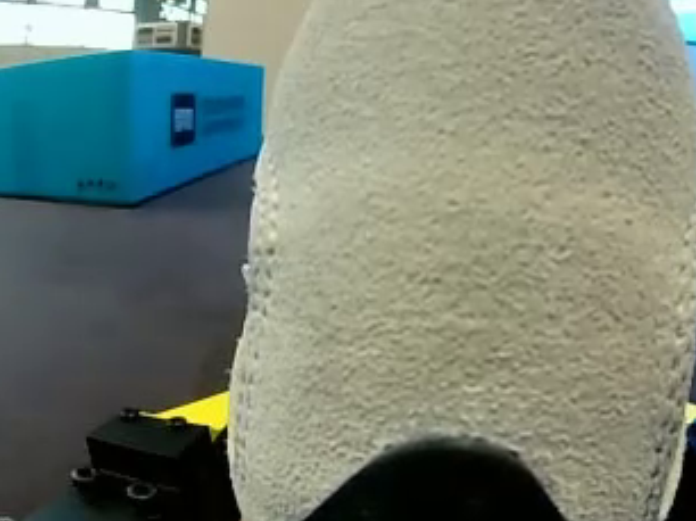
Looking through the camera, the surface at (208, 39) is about 101.3 inches away.
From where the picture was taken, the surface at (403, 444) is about 2.1 inches away.
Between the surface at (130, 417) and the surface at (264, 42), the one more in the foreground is the surface at (130, 417).
